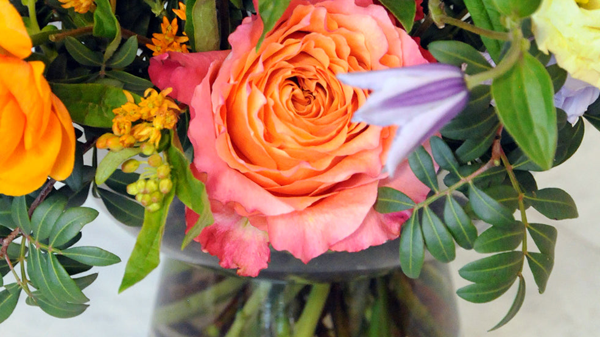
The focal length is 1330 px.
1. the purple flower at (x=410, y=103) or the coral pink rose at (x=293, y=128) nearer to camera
The purple flower
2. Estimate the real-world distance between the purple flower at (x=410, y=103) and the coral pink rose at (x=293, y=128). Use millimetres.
98 mm
